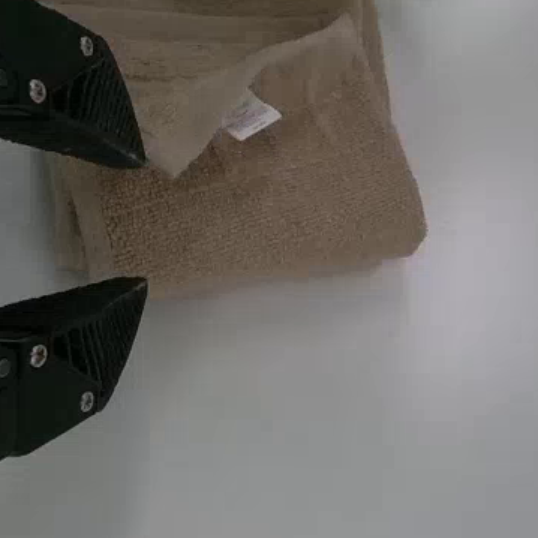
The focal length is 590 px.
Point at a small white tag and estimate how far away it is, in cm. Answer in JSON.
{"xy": [254, 117], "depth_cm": 29.1}
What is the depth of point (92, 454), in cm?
22.4
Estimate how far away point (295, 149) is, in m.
0.305
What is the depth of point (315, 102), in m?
0.314
